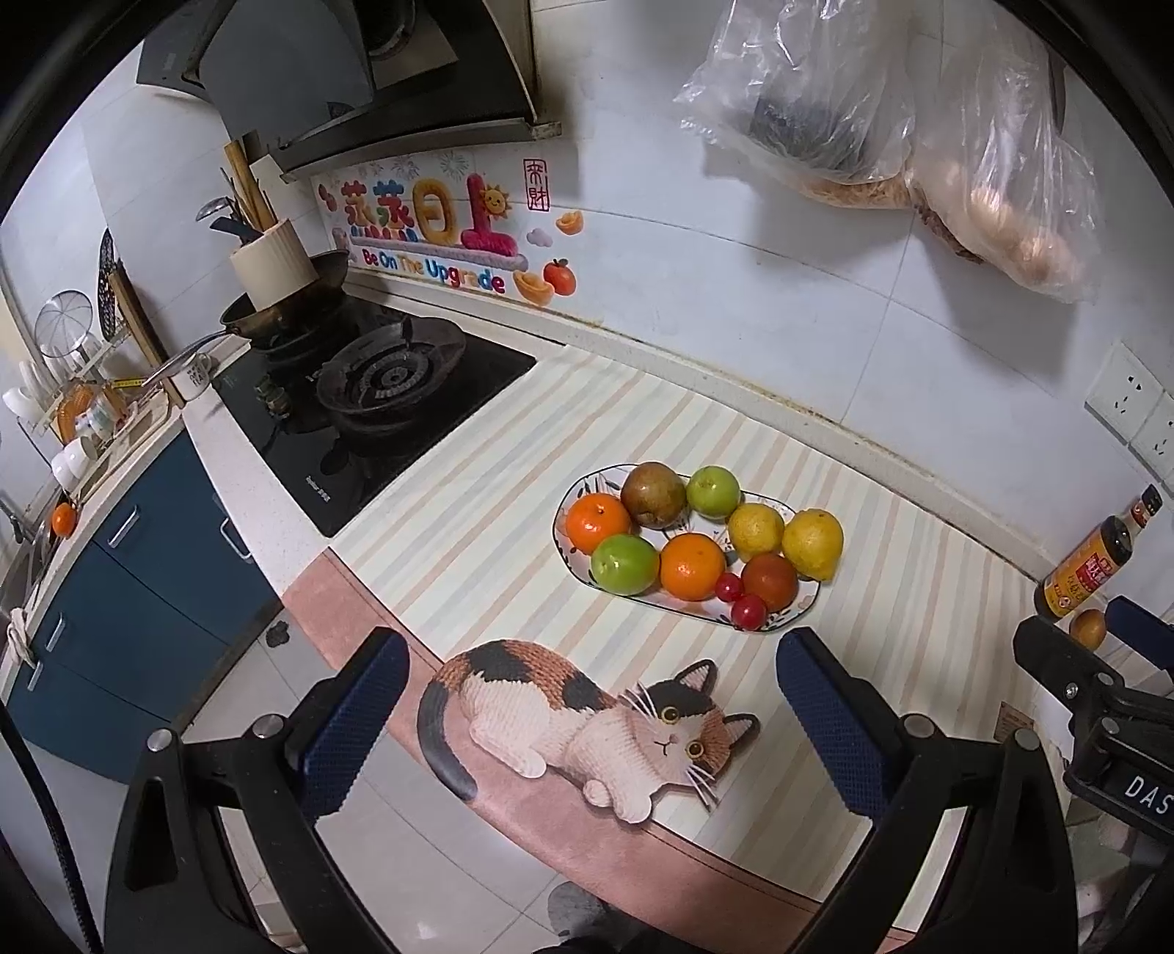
Looking at the brown fruit at [654, 492], how wide is it?
A. 31.1 centimetres B. 6.5 centimetres C. 14.2 centimetres
B
From the camera's point of view, is the black gas stove or the brown fruit at [654, 492] farther away?
A. the black gas stove B. the brown fruit
A
What's the z-distance of the patterned plate from the camera?
A. 58.1 centimetres B. 84.7 centimetres C. 123.4 centimetres D. 39.9 centimetres
D
